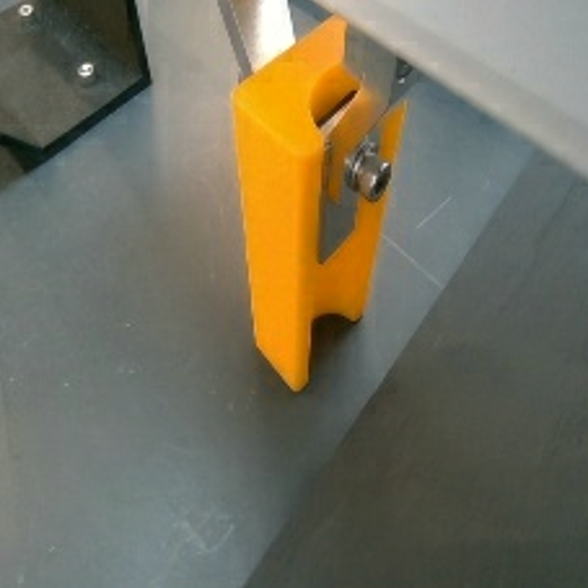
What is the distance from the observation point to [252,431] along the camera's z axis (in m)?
0.17

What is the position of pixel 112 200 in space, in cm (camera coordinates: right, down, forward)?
(-10.1, -3.9, 22.1)

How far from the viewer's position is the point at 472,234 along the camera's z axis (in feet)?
0.73

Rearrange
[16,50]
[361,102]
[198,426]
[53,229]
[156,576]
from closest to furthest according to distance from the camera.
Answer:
1. [361,102]
2. [156,576]
3. [198,426]
4. [53,229]
5. [16,50]

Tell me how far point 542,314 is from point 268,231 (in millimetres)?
99

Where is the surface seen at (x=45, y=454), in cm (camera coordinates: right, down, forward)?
(-10.2, 5.0, 16.3)

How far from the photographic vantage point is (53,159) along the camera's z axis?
233 millimetres

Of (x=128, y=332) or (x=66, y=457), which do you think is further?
(x=128, y=332)

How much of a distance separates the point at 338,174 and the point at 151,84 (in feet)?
0.63

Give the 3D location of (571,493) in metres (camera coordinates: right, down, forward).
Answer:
(0.067, 0.036, 0.098)

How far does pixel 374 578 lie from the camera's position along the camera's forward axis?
0.370 ft

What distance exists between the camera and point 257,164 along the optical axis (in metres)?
0.12

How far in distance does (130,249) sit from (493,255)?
0.586 ft

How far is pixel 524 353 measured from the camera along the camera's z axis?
0.14 m

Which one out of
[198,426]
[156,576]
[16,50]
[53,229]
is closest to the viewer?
[156,576]

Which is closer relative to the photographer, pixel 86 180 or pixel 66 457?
pixel 66 457

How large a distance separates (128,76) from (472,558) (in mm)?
267

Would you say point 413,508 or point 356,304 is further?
point 356,304

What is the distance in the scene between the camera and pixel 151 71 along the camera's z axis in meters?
0.27

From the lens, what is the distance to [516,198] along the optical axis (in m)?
0.21

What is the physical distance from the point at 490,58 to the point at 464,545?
0.287 ft

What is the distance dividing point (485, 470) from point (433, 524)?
0.02 m

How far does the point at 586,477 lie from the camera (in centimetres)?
9.8
